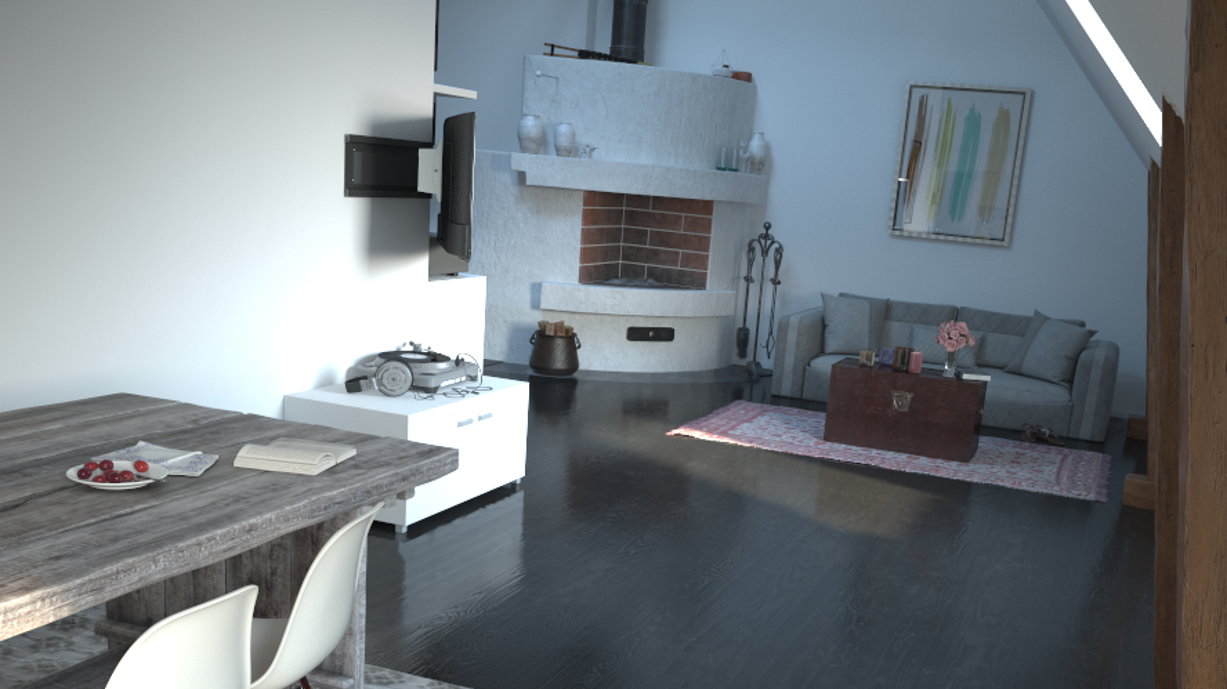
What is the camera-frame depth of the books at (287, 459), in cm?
303.3
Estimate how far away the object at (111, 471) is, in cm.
270.1
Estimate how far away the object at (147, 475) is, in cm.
269.7
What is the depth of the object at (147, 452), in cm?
292.2
